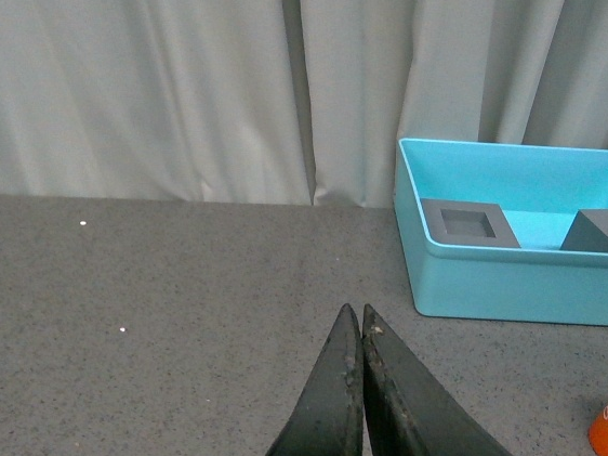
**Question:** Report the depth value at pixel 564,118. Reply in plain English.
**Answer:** It's about 582 millimetres away.

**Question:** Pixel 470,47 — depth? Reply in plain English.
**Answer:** Its depth is about 511 millimetres.

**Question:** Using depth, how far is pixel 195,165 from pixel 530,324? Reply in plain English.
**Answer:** Around 468 millimetres.

